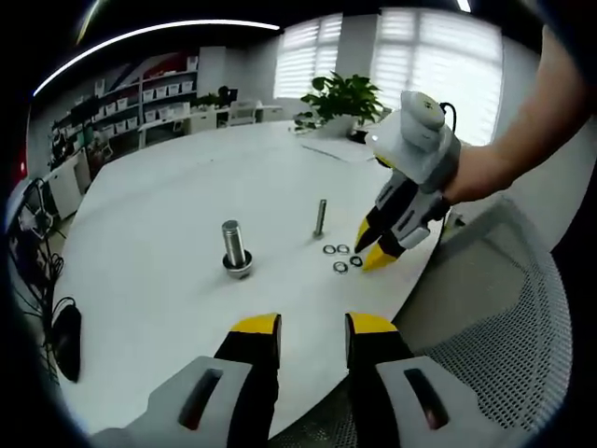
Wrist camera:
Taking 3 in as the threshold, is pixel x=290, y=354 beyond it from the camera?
Yes.
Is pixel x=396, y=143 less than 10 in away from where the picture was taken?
Yes.
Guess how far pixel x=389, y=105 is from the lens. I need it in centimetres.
200.2 cm.
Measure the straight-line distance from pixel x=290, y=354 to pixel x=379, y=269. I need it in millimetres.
159 mm.
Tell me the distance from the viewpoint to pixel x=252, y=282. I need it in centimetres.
21.5 cm.
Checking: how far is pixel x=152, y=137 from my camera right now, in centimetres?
294.5 cm.
